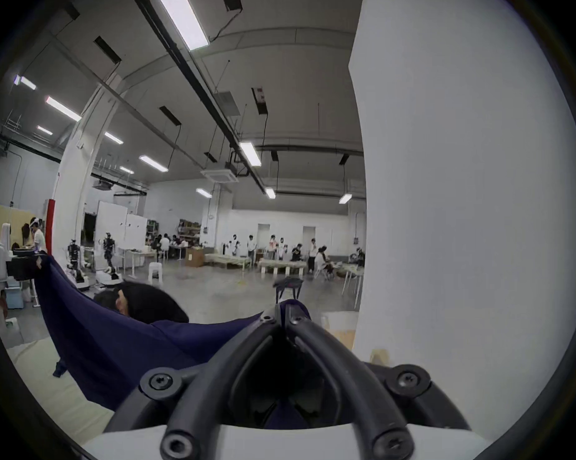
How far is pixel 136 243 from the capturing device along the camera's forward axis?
414.5 centimetres

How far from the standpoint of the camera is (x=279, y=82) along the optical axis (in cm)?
363.4

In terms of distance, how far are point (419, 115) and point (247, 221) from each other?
8.334 metres

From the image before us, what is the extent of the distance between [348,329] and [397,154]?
257.3cm

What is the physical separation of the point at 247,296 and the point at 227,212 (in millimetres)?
5533

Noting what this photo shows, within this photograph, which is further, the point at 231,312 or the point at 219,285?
the point at 219,285

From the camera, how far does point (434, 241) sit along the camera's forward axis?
440 mm

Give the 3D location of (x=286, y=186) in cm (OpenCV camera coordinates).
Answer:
(-5.2, -225.3, 904.4)

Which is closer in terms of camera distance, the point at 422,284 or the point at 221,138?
the point at 422,284

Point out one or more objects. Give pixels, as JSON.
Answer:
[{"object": "fabric", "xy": [121, 343]}, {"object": "white pillar", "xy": [456, 216]}]

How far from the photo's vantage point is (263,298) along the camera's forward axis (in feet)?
12.992

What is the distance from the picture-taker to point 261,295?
4.158 metres

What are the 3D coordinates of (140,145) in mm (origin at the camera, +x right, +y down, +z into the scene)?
(-6521, -3777, 5505)

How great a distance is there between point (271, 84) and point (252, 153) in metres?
2.086

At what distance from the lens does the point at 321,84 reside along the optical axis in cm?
360.2

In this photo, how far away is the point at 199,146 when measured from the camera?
669.9 cm

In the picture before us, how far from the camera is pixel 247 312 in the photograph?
9.971ft

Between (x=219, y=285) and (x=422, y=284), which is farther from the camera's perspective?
(x=219, y=285)
